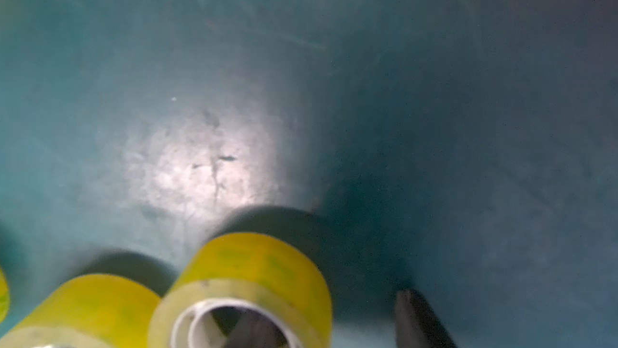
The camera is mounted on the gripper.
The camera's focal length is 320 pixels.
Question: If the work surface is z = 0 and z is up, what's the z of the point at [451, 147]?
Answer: 0.0 inches.

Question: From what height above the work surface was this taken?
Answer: 3.2 inches.

